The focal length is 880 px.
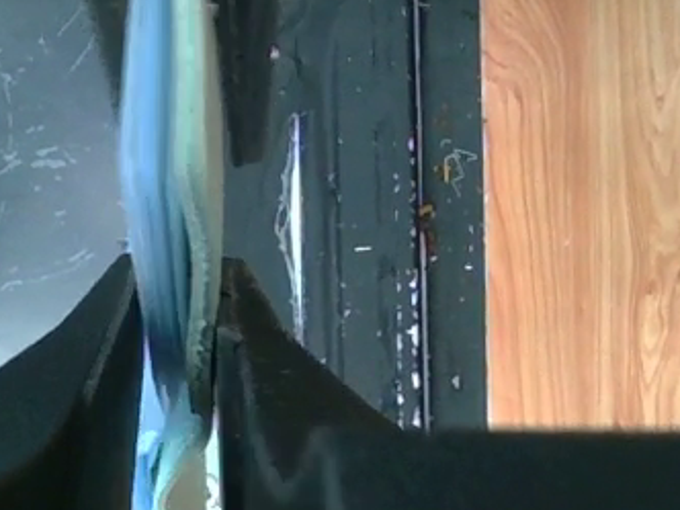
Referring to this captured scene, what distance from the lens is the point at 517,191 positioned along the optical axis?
44.5cm

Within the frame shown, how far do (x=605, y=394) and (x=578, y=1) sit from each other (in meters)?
0.19

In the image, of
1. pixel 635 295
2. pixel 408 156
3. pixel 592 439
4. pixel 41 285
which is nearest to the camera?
pixel 592 439

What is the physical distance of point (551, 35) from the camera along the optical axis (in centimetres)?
43.5

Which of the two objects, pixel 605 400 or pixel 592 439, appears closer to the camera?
pixel 592 439

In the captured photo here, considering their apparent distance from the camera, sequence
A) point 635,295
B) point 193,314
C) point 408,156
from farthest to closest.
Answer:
point 408,156 > point 635,295 > point 193,314

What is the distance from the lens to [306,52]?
18.55 inches

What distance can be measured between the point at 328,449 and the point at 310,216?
0.44 metres

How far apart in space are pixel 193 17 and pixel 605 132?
349 mm

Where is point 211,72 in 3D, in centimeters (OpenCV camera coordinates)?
(-1.7, -2.5, 11.7)

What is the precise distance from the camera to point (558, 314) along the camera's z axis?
0.44 m

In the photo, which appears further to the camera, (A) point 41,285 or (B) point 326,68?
(A) point 41,285

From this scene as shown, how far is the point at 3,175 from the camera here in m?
0.54

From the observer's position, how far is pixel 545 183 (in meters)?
0.44

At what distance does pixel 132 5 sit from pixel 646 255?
1.160 feet

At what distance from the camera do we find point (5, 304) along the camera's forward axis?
542 millimetres

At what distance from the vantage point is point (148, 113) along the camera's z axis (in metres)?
0.11

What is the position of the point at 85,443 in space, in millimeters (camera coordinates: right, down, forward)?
(-22, 16, 76)

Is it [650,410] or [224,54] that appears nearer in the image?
[224,54]

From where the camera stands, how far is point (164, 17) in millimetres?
114

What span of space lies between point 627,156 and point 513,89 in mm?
61

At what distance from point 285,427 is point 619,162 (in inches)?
14.95

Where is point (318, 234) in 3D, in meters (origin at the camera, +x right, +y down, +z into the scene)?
(-0.013, -0.012, 0.477)
